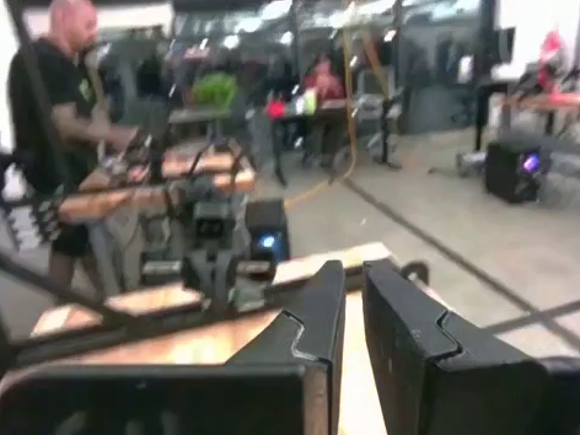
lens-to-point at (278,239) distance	2.10 metres
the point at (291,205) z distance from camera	4.11 metres
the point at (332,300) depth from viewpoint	0.08 metres
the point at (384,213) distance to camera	3.64 metres
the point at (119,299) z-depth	0.91 metres
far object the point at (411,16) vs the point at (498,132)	the point at (411,16)
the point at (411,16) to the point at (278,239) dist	3.99 metres
